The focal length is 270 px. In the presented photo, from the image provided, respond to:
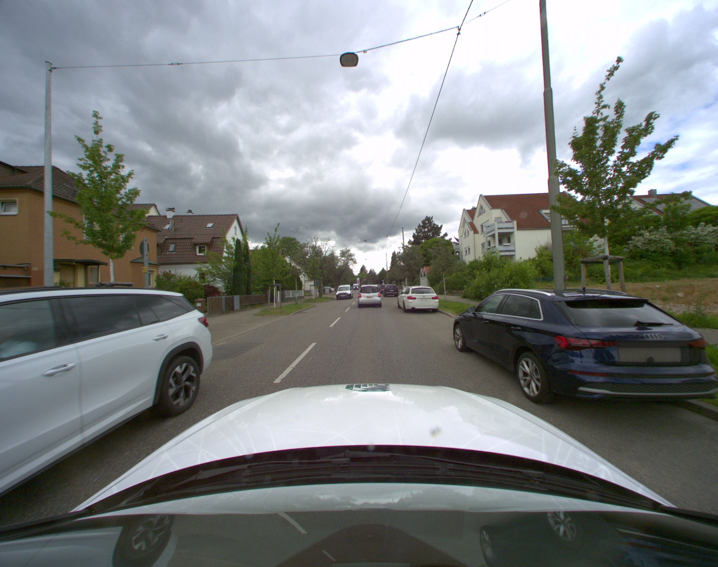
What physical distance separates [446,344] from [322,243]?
30198 millimetres

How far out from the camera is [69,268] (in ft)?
51.6

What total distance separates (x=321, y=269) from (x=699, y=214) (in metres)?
41.5

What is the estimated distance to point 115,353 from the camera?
2.61 m

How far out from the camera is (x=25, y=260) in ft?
44.2

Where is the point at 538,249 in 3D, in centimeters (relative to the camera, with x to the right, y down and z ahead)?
(1703, -312, 2621)

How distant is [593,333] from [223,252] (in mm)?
25213

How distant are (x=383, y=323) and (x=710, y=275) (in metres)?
29.0

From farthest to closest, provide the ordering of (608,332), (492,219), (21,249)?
(492,219) → (21,249) → (608,332)

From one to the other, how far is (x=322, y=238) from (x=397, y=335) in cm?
2907

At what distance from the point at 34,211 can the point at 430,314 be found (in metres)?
21.0

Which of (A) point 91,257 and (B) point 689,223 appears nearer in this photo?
(A) point 91,257

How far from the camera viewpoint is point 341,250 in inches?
2167

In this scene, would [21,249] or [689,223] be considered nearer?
[21,249]

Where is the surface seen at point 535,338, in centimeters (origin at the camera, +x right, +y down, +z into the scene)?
(218, 71, 341)

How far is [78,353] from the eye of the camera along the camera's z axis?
7.56ft

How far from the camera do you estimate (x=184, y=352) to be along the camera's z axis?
3.60 metres

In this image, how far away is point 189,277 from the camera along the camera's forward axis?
22854 mm

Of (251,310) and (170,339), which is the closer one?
(170,339)

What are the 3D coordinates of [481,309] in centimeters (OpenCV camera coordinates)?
(235, 54, 537)

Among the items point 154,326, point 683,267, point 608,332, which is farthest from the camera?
point 683,267

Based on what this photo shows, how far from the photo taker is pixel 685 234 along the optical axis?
2538cm

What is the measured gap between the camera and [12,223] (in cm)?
1350
